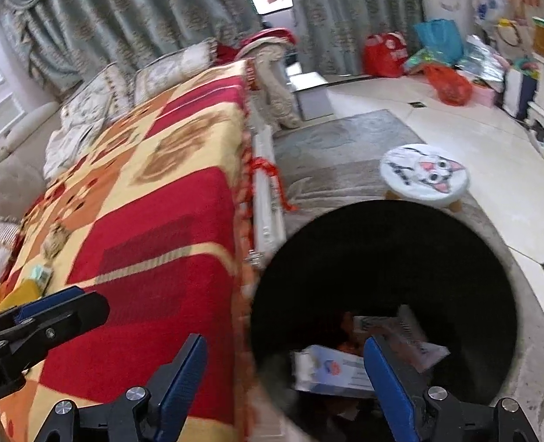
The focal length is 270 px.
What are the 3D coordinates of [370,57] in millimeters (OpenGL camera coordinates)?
(690, 1248, -1647)

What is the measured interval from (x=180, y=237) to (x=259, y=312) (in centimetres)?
11.5

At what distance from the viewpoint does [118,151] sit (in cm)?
61.0

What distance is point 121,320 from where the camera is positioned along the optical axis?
21.1 centimetres

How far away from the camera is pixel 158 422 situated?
2.25 inches

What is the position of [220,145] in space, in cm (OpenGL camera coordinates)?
(-7.4, 11.2, -38.2)

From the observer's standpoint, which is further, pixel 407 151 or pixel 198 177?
pixel 407 151

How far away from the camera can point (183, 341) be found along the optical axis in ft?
0.58

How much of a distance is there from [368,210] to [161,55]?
1.98 metres

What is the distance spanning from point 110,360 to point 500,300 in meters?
0.33

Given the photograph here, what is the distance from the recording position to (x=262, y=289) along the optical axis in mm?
208

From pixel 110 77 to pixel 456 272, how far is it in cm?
227.6

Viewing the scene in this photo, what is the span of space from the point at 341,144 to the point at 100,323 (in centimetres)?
120.0

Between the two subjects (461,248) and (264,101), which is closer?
(461,248)

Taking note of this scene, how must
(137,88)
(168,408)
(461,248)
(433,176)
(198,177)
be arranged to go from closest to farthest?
(168,408) < (461,248) < (198,177) < (433,176) < (137,88)

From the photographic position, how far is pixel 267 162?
0.70m

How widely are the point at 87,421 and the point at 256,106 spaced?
1317 millimetres

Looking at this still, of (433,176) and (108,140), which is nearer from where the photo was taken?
(433,176)

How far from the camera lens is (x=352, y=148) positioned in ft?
3.69

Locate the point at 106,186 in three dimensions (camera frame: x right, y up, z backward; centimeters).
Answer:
(-32.5, 8.2, -46.2)

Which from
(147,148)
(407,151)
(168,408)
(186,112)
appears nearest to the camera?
(168,408)

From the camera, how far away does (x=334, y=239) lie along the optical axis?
247 millimetres

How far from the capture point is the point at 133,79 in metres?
1.63
